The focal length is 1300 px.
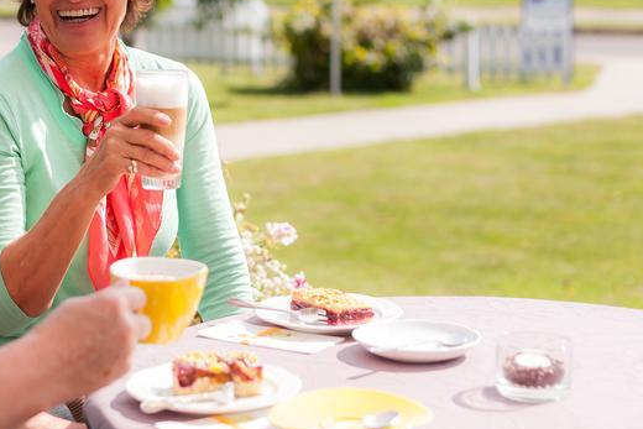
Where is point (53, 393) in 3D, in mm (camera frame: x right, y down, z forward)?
(-348, 234, 1681)

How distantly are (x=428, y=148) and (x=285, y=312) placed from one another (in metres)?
8.56

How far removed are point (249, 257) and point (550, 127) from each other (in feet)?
26.7

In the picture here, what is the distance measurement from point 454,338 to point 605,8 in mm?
26985

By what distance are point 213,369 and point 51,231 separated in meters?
0.55

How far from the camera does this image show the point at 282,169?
989cm

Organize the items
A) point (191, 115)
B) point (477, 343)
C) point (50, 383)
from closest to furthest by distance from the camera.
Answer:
point (50, 383) → point (477, 343) → point (191, 115)

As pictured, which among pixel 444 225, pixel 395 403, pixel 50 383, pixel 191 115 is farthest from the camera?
pixel 444 225

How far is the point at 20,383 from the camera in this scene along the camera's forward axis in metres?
1.65

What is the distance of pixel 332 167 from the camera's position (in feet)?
33.1

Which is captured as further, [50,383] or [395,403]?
[395,403]

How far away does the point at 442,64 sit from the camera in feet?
50.5

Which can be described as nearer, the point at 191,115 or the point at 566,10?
the point at 191,115

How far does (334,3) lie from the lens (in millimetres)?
13960

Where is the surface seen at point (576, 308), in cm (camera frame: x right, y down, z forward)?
(51, 19, 267)

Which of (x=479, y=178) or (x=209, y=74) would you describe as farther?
(x=209, y=74)

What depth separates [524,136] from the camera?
38.2 ft

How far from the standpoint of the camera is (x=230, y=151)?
10595mm

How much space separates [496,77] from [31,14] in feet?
43.4

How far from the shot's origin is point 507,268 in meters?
7.26

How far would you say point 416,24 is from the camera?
47.9 feet

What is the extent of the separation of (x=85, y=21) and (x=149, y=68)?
287 mm

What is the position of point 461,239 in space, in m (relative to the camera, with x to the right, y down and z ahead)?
(0.85, 0.15, 7.96)
